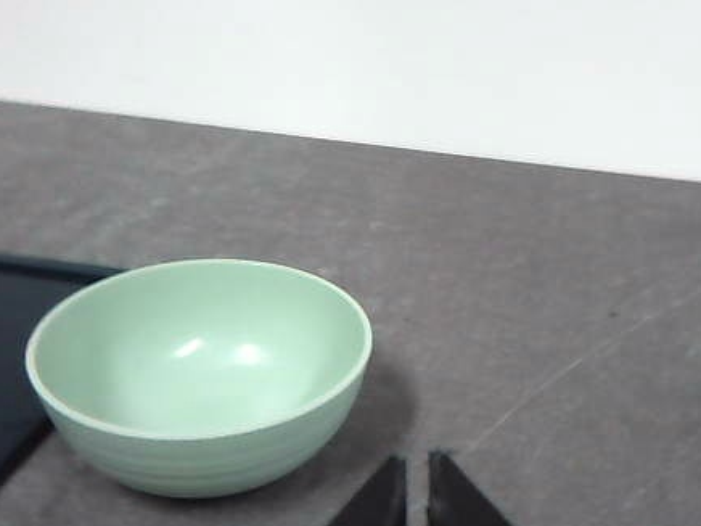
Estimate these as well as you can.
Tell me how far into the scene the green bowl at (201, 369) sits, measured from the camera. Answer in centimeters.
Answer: ~37.3 centimeters
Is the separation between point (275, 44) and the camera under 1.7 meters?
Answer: Yes
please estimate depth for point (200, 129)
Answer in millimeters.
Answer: ~747 millimeters
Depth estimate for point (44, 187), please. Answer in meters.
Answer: ~0.595 meters
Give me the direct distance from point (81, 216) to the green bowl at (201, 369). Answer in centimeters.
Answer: ~23.0 centimeters
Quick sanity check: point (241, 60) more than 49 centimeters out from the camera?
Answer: Yes
